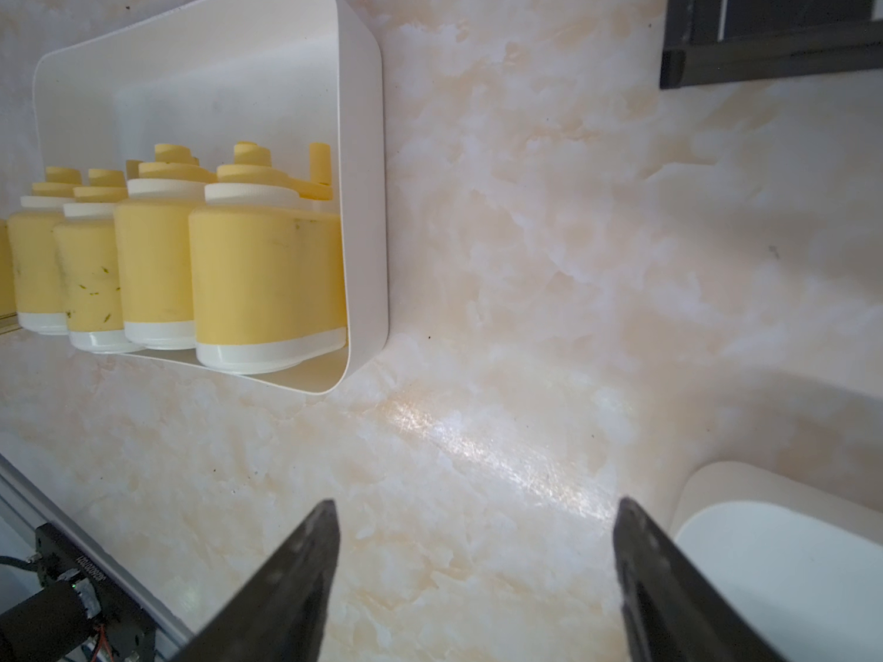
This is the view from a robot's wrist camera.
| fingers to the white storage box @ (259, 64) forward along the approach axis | 21.5 cm |
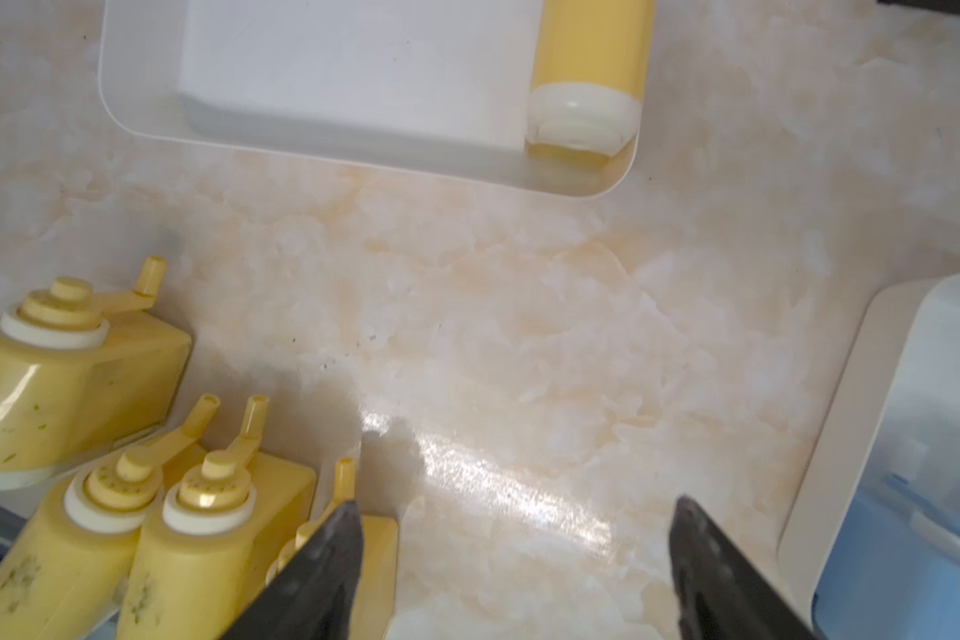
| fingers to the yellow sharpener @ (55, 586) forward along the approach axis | 4.7 cm |
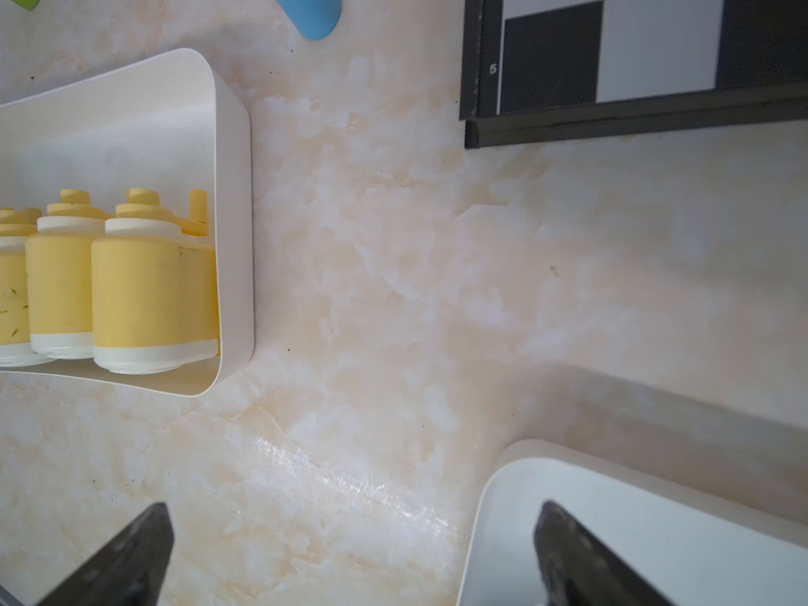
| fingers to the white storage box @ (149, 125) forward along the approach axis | 24.0 cm |
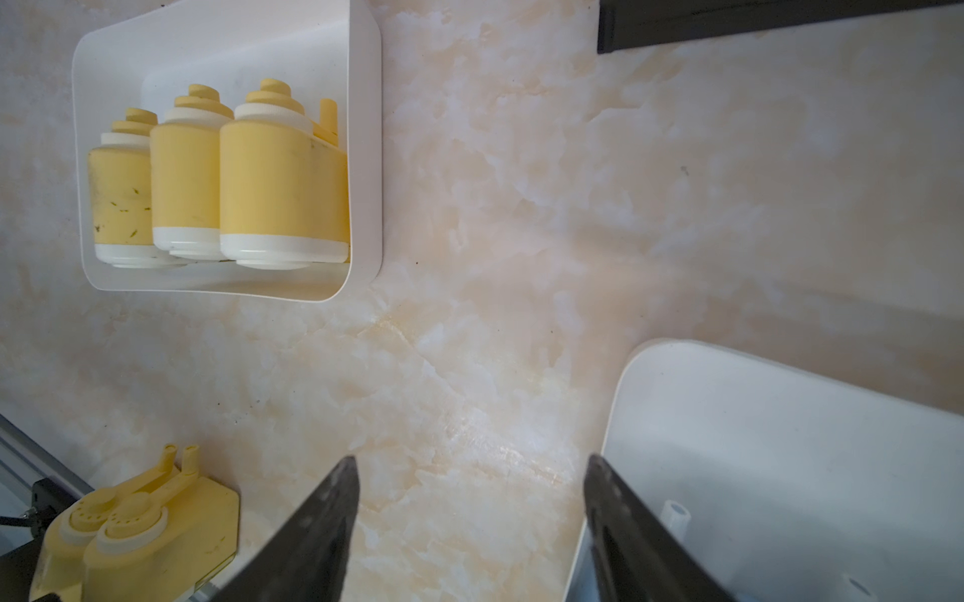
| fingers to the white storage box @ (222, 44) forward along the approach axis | 25.5 cm |
